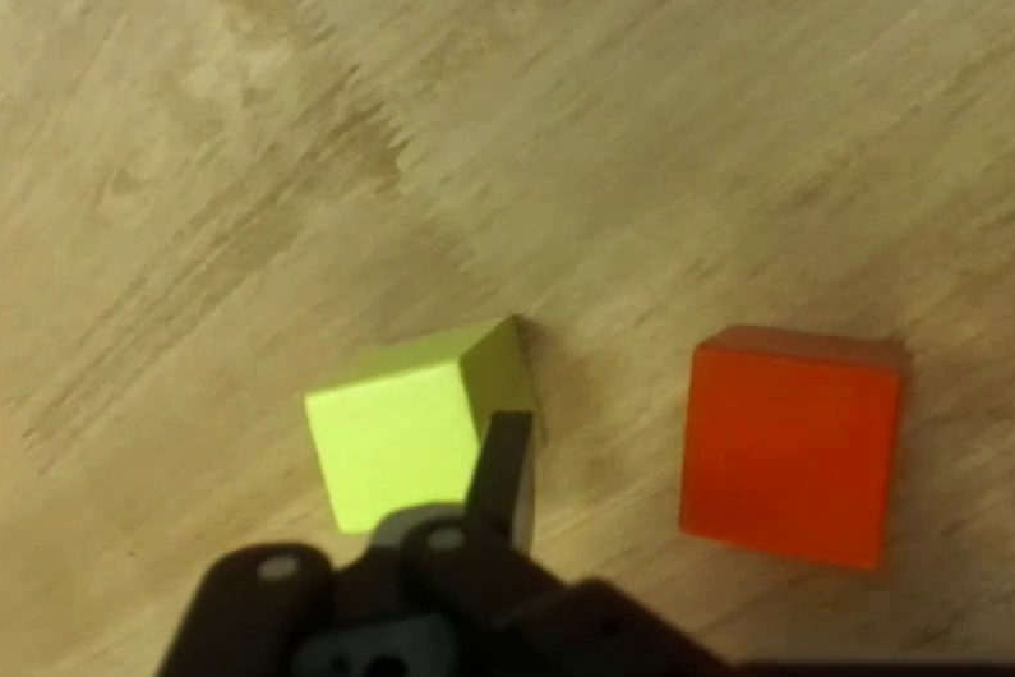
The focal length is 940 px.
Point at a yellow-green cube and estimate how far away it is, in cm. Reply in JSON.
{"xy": [402, 417], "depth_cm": 16.9}
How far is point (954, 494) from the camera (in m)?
0.17
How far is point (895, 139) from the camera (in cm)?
16.3
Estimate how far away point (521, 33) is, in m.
0.18
